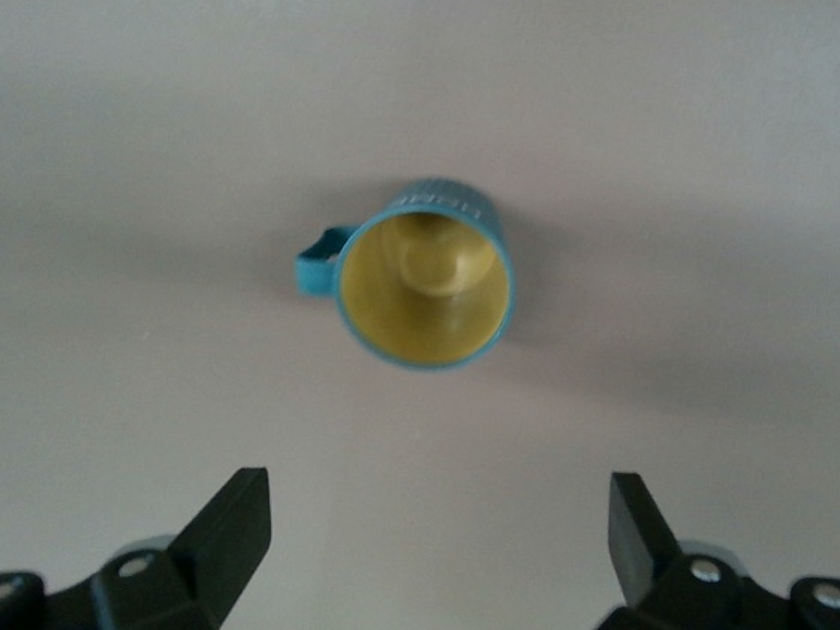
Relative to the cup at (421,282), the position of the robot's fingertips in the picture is lower.
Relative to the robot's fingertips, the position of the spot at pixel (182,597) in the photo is lower.
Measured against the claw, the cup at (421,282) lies left.
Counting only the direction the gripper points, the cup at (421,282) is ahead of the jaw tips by 20.4 centimeters.
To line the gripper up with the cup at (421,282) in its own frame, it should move 2.6 centimeters to the left and 3.1 centimeters up.
